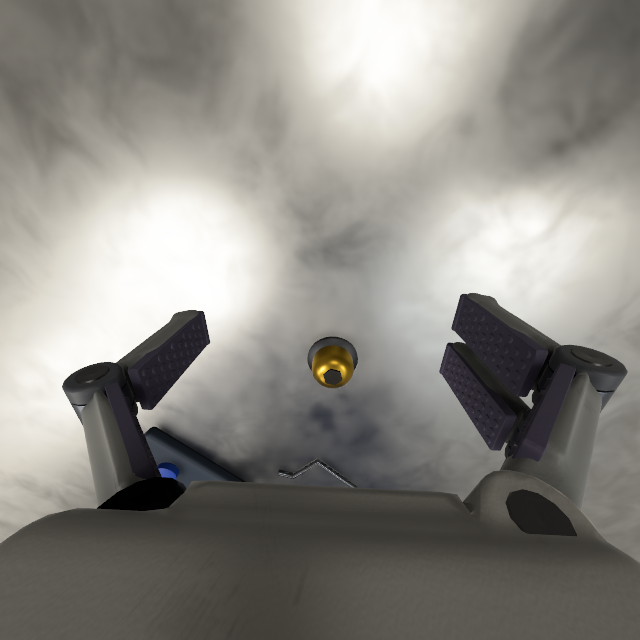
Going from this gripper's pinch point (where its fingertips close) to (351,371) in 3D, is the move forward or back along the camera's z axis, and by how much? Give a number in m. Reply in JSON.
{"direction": "forward", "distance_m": 0.134}

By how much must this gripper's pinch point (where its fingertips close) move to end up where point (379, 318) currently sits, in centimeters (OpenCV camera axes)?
(5.8, -0.7, 13.7)

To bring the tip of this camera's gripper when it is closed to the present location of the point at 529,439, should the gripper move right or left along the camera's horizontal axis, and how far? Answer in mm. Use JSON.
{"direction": "right", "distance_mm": 36}

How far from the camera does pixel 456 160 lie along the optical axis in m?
0.205

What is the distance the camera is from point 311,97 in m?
0.191

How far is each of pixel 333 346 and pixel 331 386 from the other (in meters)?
0.041

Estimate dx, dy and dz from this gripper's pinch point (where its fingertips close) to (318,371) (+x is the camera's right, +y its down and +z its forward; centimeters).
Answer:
(-0.5, 4.7, 13.2)

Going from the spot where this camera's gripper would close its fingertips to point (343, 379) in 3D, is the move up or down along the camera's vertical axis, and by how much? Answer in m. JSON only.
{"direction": "down", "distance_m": 0.055}

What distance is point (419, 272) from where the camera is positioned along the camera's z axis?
245mm

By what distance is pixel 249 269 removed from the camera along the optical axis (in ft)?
0.820

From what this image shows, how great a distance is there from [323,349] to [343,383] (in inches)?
1.59

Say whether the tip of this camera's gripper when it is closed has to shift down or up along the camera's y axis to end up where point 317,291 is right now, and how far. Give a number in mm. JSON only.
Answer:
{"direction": "up", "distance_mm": 34}

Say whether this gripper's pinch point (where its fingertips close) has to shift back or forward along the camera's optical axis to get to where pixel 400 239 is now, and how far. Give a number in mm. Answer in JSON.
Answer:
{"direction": "forward", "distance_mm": 103}

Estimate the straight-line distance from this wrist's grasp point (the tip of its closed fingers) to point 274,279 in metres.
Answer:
0.139

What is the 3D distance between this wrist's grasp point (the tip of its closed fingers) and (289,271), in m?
0.134

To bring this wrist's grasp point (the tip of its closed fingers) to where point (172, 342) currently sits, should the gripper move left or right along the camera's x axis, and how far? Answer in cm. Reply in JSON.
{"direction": "left", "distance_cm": 6.2}

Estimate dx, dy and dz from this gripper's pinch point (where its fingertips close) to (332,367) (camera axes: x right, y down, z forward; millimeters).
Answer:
(9, 42, 127)

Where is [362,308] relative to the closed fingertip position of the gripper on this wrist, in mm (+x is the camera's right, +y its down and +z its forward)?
(40, -17, 133)

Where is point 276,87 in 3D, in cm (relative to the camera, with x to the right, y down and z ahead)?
(-3.2, -17.0, 19.0)

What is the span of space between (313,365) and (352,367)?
0.131 ft
